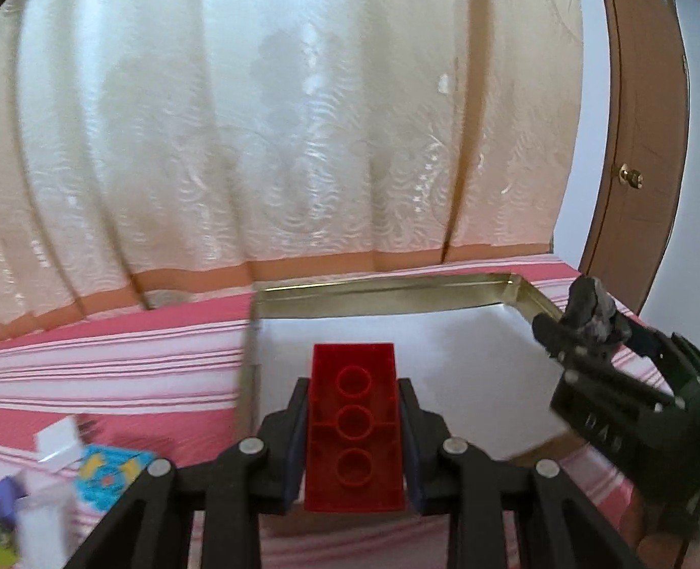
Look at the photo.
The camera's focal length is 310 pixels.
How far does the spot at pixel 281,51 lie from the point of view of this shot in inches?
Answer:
9.3 inches
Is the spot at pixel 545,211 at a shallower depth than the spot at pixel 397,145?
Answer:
nope
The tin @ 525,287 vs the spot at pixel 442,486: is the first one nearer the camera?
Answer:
nope
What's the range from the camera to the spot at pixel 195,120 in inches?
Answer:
9.5 inches
